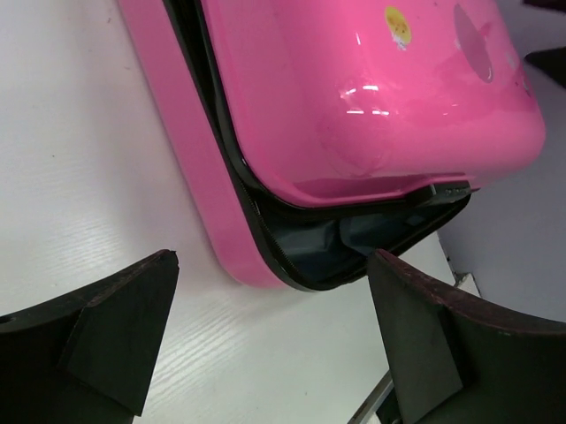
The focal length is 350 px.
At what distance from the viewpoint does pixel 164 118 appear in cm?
33.4

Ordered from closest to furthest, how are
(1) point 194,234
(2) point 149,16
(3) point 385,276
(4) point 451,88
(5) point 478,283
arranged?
(3) point 385,276 < (4) point 451,88 < (2) point 149,16 < (1) point 194,234 < (5) point 478,283

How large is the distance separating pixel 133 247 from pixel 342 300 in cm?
27.5

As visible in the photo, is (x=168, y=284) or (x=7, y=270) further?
(x=7, y=270)

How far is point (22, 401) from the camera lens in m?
0.065

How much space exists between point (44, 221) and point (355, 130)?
24.6 cm

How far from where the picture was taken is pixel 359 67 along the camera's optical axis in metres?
0.188

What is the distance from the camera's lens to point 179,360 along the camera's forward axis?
1.009ft

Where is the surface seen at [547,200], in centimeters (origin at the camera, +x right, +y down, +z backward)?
(43.8, -2.7, -57.1)

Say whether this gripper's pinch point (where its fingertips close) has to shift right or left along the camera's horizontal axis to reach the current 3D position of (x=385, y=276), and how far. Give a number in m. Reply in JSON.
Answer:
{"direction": "right", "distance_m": 0.043}

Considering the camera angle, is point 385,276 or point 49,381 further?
point 385,276

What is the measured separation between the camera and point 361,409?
430 mm

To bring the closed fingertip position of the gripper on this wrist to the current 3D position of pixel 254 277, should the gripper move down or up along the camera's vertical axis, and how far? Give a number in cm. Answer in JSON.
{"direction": "down", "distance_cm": 3.7}

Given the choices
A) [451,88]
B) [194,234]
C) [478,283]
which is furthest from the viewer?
[478,283]

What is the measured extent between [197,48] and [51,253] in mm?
195

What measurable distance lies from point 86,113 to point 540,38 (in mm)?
623

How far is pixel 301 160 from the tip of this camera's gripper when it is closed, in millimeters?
88

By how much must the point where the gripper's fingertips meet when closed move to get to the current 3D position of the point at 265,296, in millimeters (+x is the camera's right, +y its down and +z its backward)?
(-16, 72, -234)

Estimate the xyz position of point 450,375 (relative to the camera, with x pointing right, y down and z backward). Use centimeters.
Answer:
(3.7, 3.6, -7.8)

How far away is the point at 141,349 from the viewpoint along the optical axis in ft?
0.369

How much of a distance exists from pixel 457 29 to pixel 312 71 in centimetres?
17.1

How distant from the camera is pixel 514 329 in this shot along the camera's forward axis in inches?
2.41

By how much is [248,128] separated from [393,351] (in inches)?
6.67

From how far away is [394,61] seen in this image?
206 mm

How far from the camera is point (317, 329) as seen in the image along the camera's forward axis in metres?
0.420

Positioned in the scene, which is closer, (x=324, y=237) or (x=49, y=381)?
(x=49, y=381)

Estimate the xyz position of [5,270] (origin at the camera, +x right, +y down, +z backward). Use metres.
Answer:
(-0.201, 0.039, -0.246)
